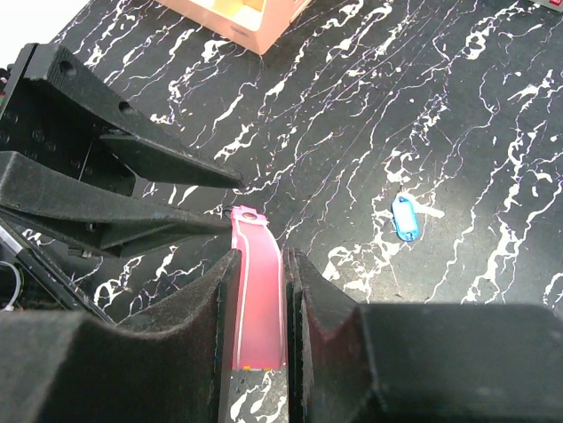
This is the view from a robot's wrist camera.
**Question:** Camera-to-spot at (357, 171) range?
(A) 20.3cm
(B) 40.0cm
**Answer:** (B) 40.0cm

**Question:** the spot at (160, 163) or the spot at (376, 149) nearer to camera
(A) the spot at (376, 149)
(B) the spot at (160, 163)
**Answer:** (B) the spot at (160, 163)

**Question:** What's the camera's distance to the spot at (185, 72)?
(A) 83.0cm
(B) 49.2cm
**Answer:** (B) 49.2cm

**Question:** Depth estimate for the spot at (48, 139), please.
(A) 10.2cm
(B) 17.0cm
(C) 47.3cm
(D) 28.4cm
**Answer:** (B) 17.0cm

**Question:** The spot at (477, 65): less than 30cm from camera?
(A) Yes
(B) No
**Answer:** (B) No

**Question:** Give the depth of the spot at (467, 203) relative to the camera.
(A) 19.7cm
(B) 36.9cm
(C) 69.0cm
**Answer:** (B) 36.9cm

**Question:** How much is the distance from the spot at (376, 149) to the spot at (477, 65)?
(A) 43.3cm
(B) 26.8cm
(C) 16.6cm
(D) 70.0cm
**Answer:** (C) 16.6cm

